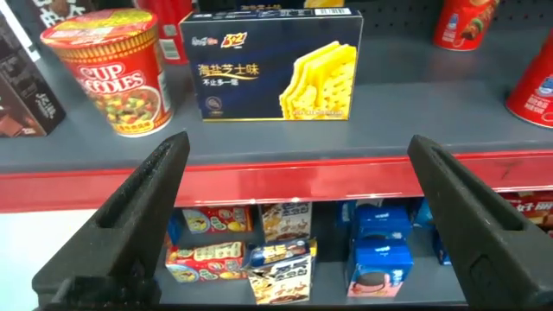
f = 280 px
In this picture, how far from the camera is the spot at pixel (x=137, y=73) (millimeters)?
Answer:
It's about 251 millimeters away.
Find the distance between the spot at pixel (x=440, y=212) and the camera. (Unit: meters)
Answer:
Its depth is about 0.100 meters.
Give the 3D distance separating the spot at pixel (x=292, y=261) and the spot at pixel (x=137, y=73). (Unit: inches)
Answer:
Close to 13.9 inches.
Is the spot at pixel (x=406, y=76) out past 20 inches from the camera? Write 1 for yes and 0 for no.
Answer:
0
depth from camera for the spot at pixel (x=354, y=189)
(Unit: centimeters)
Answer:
The camera is 27.0 centimeters from the spot at pixel (x=354, y=189).
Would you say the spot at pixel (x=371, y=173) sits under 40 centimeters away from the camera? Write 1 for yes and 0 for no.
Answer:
1
